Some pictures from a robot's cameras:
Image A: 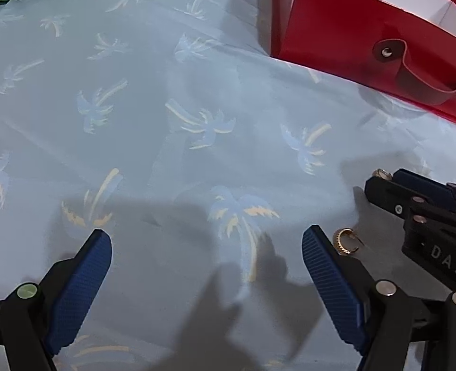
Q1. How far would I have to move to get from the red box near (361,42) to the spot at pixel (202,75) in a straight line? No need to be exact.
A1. 143 millimetres

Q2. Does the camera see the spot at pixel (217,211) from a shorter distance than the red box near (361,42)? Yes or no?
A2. yes

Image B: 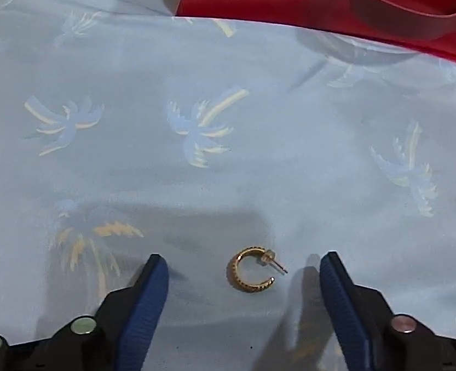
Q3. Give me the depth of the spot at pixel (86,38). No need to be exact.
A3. 199 millimetres

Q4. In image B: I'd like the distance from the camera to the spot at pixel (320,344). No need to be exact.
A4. 113 millimetres

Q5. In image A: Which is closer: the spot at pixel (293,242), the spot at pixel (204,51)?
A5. the spot at pixel (293,242)

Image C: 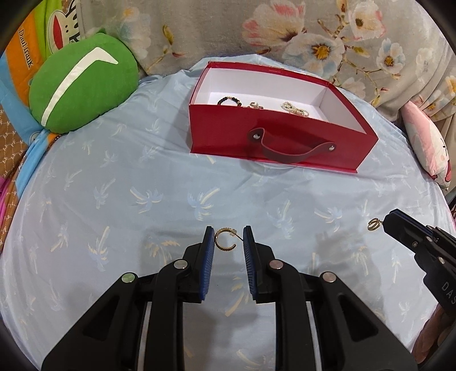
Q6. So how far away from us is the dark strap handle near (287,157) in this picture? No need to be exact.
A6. 226 millimetres

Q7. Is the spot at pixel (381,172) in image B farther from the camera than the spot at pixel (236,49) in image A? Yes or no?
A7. no

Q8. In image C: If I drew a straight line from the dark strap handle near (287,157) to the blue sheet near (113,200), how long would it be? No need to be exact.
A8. 253 millimetres

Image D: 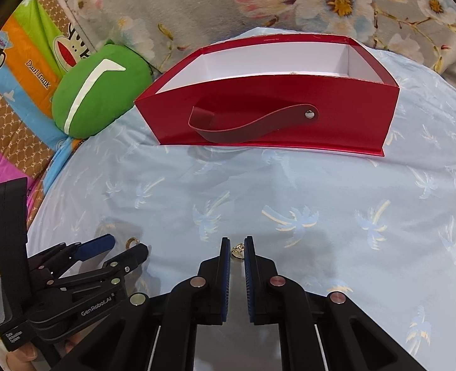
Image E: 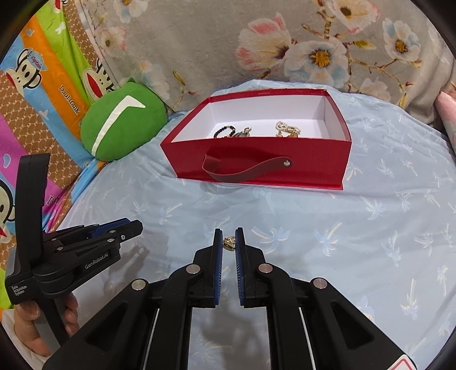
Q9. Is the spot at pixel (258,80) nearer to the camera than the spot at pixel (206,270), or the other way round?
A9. the spot at pixel (206,270)

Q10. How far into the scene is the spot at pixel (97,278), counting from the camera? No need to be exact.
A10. 229 millimetres

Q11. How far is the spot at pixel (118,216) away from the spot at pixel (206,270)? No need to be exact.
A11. 343 millimetres

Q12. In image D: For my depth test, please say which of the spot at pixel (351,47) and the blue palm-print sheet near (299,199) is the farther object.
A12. the spot at pixel (351,47)

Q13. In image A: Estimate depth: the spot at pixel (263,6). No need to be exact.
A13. 299 millimetres

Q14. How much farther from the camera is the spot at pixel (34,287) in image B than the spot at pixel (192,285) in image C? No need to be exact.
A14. 49 millimetres

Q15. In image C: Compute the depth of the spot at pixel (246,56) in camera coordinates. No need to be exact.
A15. 404 millimetres

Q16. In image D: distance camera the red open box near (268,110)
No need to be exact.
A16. 194 millimetres

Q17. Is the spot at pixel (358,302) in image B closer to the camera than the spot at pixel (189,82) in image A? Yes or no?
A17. yes

